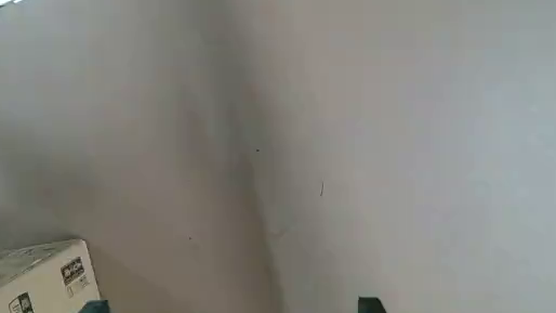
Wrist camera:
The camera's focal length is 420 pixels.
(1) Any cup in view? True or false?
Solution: false
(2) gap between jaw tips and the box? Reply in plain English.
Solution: 16 in.
